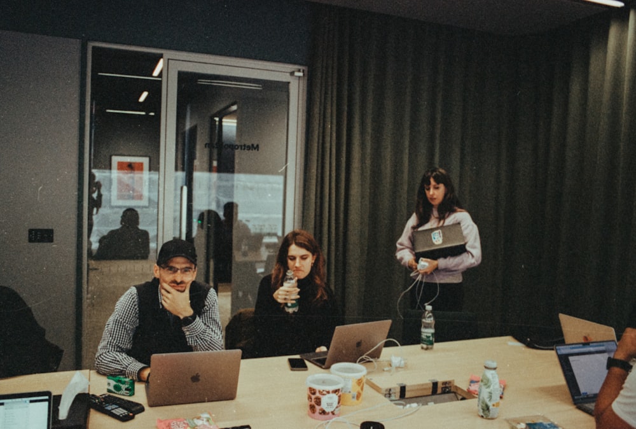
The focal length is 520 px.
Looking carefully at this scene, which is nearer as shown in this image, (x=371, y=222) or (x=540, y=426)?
(x=540, y=426)

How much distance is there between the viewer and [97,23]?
3.39 metres

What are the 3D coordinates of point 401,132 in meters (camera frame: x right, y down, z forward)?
(0.67, -0.66, 4.21)

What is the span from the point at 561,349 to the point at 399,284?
7.88ft

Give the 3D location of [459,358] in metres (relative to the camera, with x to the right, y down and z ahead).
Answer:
(0.64, 0.65, 2.36)

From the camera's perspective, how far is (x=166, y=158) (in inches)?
143

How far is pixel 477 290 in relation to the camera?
459cm

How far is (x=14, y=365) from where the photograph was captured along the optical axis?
246cm

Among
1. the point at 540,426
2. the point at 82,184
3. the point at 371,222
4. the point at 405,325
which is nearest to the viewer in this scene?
the point at 540,426

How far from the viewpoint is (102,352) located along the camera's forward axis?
201 centimetres

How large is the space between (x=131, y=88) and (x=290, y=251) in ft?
5.66

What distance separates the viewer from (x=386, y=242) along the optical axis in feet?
13.8

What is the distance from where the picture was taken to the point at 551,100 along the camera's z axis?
4.23 meters

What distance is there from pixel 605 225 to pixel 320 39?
241 cm

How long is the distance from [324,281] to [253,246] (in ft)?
4.19

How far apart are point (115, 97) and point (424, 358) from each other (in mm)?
2605

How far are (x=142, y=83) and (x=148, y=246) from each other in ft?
3.69

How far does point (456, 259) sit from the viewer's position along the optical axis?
342cm

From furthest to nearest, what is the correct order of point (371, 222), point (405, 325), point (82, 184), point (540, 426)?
1. point (371, 222)
2. point (82, 184)
3. point (405, 325)
4. point (540, 426)

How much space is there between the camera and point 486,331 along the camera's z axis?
465 centimetres

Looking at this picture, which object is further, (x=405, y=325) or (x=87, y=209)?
(x=87, y=209)

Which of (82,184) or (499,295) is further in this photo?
(499,295)

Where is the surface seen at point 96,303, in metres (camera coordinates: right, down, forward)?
(-1.48, 0.60, 3.51)
